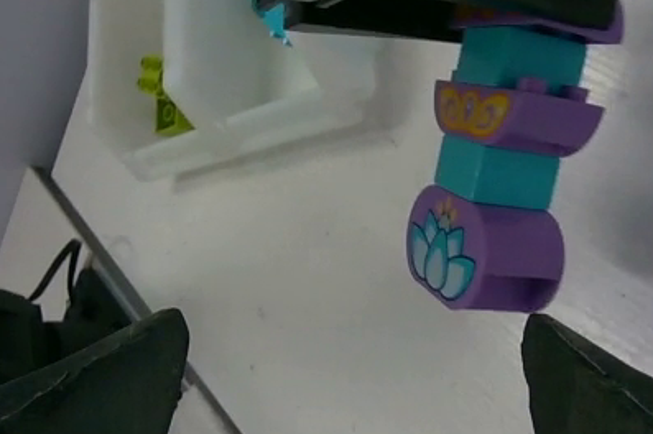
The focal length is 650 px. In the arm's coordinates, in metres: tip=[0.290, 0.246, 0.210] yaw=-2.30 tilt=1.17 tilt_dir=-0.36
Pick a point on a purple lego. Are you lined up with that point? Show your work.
Purple lego: at (487, 257)
Spot straight below the gripper: (643, 336)
Gap right in the image ≈ -0.007 m
Gap up in the image ≈ 0.024 m
Image right, in the arm's axes = (cos(yaw), sin(yaw)) = (cos(-2.30), sin(-2.30)) = (-0.666, -0.746)
Image up, in the arm's axes = (-sin(yaw), cos(yaw)) = (0.746, -0.666)
Move = gap right × image right + gap up × image up = -0.007 × (-0.666, -0.746) + 0.024 × (0.746, -0.666) = (0.023, -0.011) m
Target = tip + move = (0.290, 0.246) + (0.023, -0.011) = (0.313, 0.235) m
Distance to move = √(0.023² + (-0.011)²) = 0.025 m
Lined up (within 0.02 m)? 0.025 ≥ 0.02, so no
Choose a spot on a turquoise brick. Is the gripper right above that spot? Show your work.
Turquoise brick: at (484, 175)
Spot straight below the gripper: (643, 336)
Gap right in the image ≈ -0.007 m
Gap up in the image ≈ 0.051 m
Image right, in the arm's axes = (cos(yaw), sin(yaw)) = (cos(-2.30), sin(-2.30)) = (-0.666, -0.746)
Image up, in the arm's axes = (-sin(yaw), cos(yaw)) = (0.746, -0.666)
Move = gap right × image right + gap up × image up = -0.007 × (-0.666, -0.746) + 0.051 × (0.746, -0.666) = (0.043, -0.029) m
Target = tip + move = (0.290, 0.246) + (0.043, -0.029) = (0.333, 0.217) m
Distance to move = √(0.043² + (-0.029)²) = 0.052 m
Lined up (within 0.02 m)? 0.052 ≥ 0.02, so no
